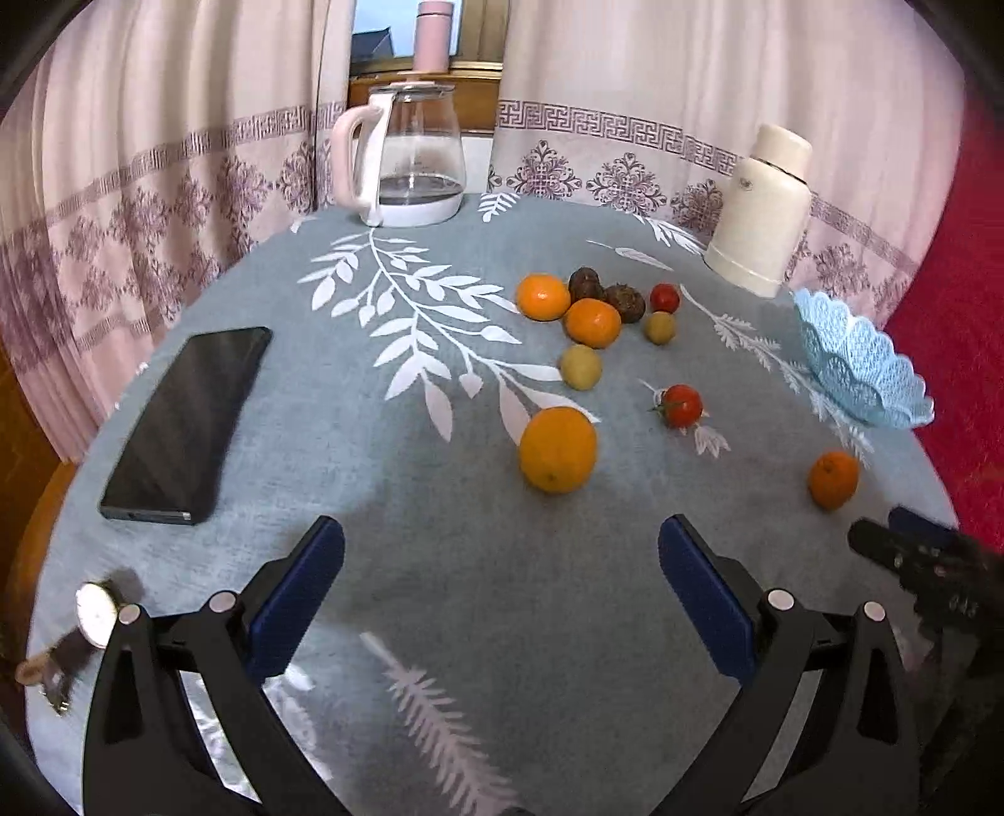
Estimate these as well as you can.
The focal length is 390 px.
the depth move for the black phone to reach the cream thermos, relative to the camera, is farther
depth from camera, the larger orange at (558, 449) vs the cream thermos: closer
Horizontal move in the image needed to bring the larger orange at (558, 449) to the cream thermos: right.
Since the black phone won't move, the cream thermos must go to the left in the image to meet it.
